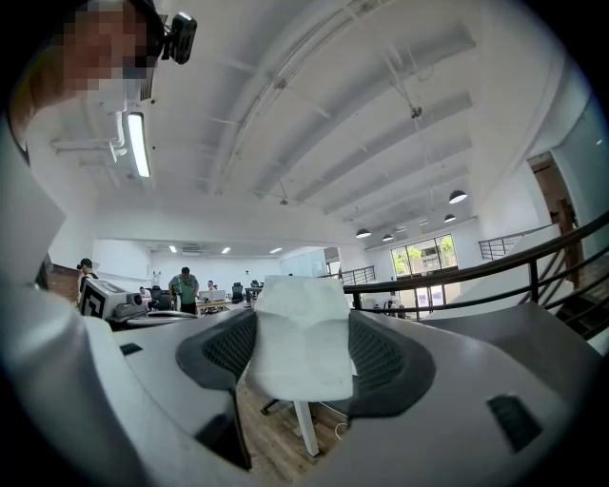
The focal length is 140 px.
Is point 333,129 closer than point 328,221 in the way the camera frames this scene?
Yes

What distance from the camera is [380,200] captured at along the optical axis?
5408mm

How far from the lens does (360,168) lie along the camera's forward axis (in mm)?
3762

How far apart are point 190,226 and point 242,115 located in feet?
8.832

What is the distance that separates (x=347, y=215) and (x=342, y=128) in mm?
4451

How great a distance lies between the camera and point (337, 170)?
3804 millimetres

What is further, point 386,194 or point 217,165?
point 386,194

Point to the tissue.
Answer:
[303, 336]

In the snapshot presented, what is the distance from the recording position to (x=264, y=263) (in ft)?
25.801

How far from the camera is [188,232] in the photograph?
2.910 meters

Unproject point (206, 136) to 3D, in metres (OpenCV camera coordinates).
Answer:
(-1.773, -1.967, 1.979)

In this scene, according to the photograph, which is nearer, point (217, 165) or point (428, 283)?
point (428, 283)

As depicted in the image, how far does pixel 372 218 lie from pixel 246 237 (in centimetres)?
590.5

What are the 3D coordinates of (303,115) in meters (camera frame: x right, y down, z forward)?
(0.004, -2.329, 2.108)

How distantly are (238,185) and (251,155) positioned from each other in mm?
1162

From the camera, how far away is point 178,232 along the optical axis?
2757mm

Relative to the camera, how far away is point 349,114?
192.0 cm

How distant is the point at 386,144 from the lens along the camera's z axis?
8.982 ft
